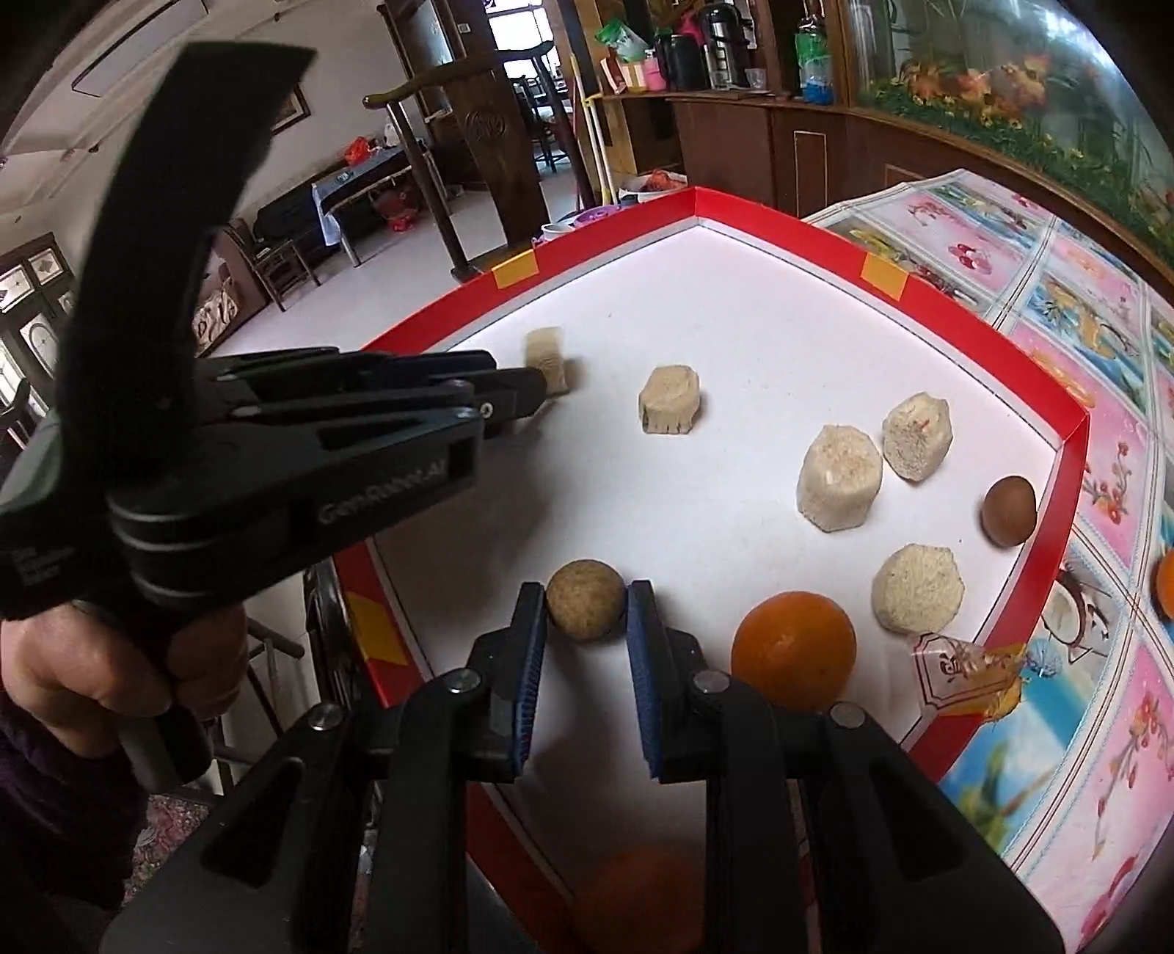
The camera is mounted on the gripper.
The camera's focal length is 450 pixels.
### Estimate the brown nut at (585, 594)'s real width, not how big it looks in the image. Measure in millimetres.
19 millimetres

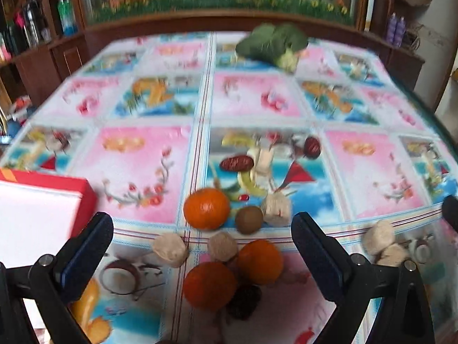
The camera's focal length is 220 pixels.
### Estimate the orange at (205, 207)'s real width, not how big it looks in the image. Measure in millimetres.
33 millimetres

